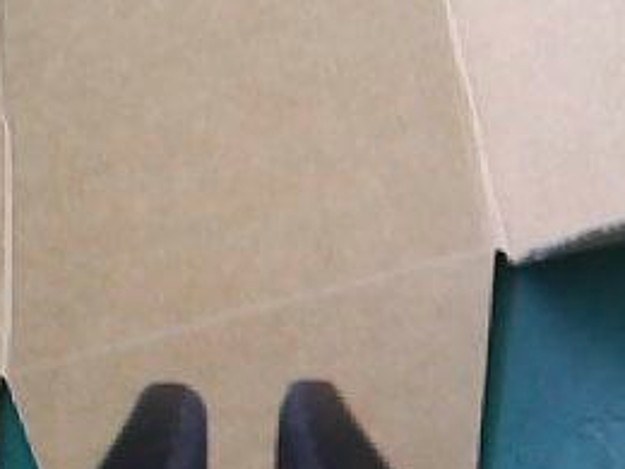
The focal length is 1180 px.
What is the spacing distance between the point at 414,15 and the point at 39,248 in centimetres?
15.7

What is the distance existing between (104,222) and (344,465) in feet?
1.067

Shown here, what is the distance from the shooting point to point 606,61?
0.363 meters

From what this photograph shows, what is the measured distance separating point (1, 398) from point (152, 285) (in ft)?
0.226

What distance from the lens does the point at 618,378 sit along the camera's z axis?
340 mm

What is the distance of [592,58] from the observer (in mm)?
365

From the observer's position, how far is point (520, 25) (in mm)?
376

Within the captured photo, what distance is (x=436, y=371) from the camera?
0.353m

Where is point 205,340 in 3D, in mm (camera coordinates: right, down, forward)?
(-35, 34, 386)

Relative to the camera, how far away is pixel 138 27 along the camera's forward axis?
436 mm

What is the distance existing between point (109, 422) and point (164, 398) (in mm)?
287

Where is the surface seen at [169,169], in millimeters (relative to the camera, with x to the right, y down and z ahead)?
(-50, -23, 411)

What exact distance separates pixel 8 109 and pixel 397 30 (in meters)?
0.159

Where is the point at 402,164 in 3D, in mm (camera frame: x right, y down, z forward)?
(28, -22, 376)

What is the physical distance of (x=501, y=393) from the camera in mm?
350

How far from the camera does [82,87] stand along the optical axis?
439 millimetres

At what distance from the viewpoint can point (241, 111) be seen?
0.406 m
